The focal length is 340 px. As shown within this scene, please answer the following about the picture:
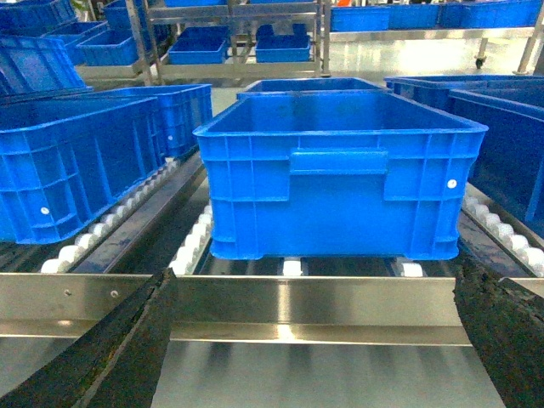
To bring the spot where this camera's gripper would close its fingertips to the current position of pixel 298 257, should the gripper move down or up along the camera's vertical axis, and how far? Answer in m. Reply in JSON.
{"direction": "down", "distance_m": 0.037}

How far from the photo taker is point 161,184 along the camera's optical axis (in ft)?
2.558

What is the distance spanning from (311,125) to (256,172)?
43.4 cm

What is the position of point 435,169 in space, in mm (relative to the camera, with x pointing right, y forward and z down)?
(171, 372, -45)

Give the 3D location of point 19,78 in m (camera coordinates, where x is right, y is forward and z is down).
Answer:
(-0.722, 0.937, -0.368)

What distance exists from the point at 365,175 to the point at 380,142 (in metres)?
0.040

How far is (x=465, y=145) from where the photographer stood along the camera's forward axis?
14.16 inches

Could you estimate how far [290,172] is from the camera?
1.191ft

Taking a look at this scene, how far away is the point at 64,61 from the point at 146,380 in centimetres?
133.9

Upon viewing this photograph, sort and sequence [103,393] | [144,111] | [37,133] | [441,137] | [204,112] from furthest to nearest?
[204,112], [144,111], [37,133], [441,137], [103,393]

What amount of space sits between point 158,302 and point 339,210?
32.8 centimetres

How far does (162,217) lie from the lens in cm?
55.3

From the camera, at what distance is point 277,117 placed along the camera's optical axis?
768mm

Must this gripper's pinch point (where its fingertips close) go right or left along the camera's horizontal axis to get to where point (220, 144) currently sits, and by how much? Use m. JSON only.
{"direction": "left", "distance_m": 0.072}

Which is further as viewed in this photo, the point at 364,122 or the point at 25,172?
the point at 364,122

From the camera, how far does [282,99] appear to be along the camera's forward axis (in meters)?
0.753

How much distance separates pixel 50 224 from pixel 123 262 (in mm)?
133

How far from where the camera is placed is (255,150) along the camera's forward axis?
367 millimetres

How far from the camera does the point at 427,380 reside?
0.627 meters

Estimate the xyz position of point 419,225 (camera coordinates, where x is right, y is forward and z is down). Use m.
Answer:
(0.167, 0.404, 0.018)

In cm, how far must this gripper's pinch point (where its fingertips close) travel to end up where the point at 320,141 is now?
27.7

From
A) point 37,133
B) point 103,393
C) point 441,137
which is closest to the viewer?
point 103,393

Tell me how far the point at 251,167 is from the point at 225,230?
0.091 m

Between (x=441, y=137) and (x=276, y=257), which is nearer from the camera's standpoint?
(x=441, y=137)

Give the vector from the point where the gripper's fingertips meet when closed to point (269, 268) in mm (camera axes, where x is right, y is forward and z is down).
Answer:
(-23, 347, 53)

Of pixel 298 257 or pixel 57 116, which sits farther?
pixel 57 116

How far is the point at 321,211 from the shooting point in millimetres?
399
